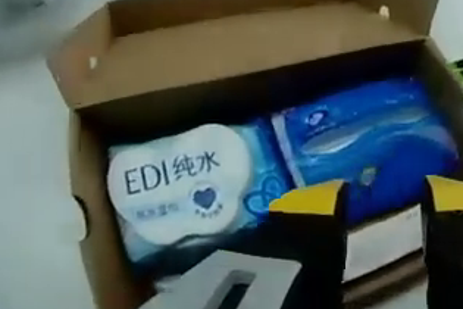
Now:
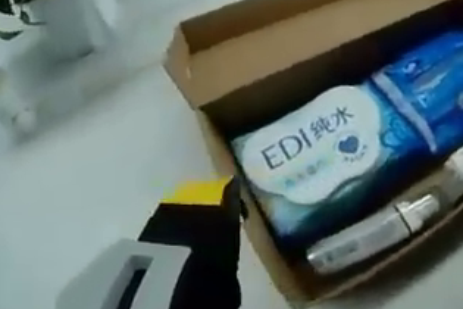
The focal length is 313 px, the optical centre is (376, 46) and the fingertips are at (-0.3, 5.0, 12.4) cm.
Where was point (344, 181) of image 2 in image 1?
[190, 235]
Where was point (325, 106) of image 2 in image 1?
[195, 144]
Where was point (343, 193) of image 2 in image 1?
[189, 245]
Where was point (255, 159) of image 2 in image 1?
[117, 177]
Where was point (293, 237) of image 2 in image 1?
[140, 266]
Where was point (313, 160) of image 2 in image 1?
[166, 200]
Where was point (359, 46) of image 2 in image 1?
[270, 78]
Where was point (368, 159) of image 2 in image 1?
[220, 220]
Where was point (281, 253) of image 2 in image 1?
[127, 278]
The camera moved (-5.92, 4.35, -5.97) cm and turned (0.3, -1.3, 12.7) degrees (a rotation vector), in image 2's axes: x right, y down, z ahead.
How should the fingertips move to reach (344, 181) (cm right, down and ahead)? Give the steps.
Match in image 1: (190, 235)
Lens distortion: too large to triangulate
Estimated depth ≈ 19.9 cm
Right of the camera ≈ -2.2 cm
Down from the camera ≈ 9.3 cm
Offset = (right, down, depth) - fingertips = (-2.2, 9.3, 19.9) - (-0.3, 5.0, 12.4) = (-1.9, 4.3, 7.5) cm
Between the fingers? no
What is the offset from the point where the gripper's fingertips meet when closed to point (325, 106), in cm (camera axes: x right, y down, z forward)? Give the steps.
Match in image 1: (195, 144)
Lens distortion: too large to triangulate
Estimated depth ≈ 23.6 cm
Right of the camera = (x - centre x) × depth / focal length = (325 - 376) × 23.6 / 313 = -3.8 cm
Down from the camera = (y - centre y) × depth / focal length = (106 - 46) × 23.6 / 313 = 4.5 cm
Offset = (right, down, depth) - fingertips = (-3.8, 4.5, 23.6) - (-0.3, 5.0, 12.4) = (-3.5, -0.5, 11.2) cm
Between the fingers? no
